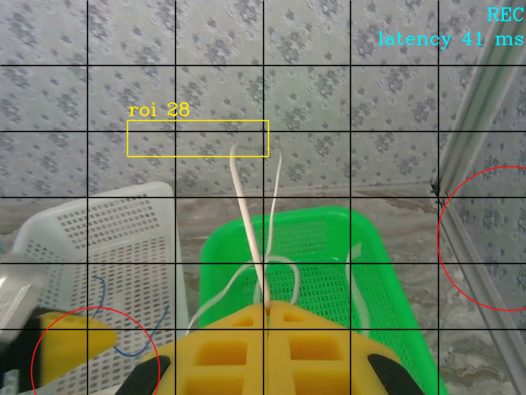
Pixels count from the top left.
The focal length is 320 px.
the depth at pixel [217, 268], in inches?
19 in
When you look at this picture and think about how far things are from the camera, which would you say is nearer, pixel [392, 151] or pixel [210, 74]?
pixel [210, 74]
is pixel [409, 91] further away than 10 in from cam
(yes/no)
yes
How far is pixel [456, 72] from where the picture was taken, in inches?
20 in
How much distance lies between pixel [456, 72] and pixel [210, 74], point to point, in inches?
16 in
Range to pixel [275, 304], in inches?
4 in
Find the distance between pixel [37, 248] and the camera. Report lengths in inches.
21 in
